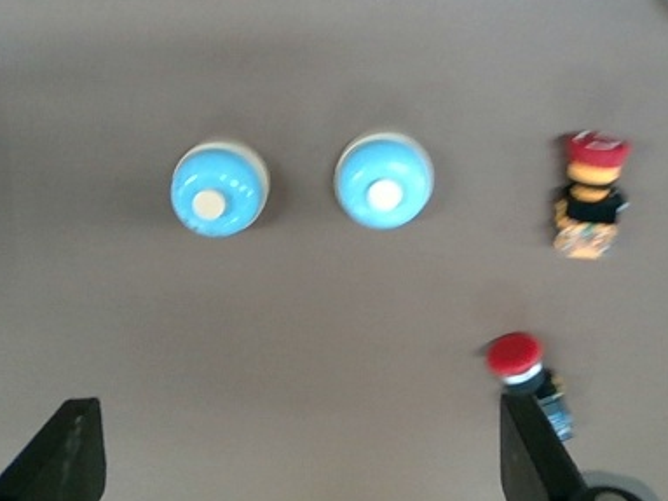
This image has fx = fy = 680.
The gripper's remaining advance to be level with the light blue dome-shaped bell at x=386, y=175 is 0.255 m.
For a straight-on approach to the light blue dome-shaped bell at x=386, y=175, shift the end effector 0.038 m to the right and 0.022 m up.
